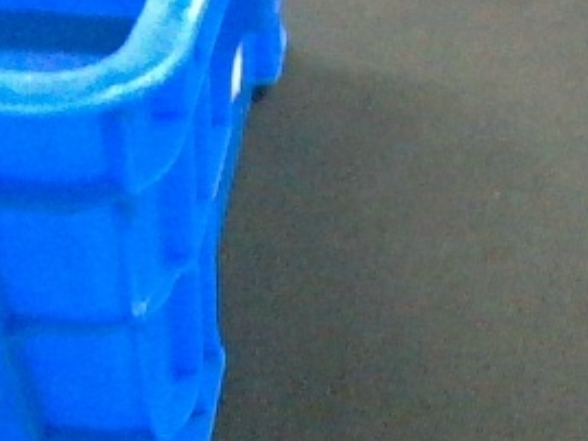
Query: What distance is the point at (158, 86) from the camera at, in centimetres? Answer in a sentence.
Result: From the viewpoint of this photo, the point at (158, 86) is 18.5 cm away.
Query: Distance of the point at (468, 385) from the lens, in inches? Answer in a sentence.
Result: The point at (468, 385) lies at roughly 13.1 in from the camera.
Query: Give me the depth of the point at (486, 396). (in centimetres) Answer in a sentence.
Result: From where the picture was taken, the point at (486, 396) is about 33.0 cm away.
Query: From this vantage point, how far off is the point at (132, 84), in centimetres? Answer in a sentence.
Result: The camera sees the point at (132, 84) at a depth of 17.8 cm.
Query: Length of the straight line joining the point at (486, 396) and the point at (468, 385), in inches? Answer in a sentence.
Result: Going straight from the point at (486, 396) to the point at (468, 385) covers 0.3 in.
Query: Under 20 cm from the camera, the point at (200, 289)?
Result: No
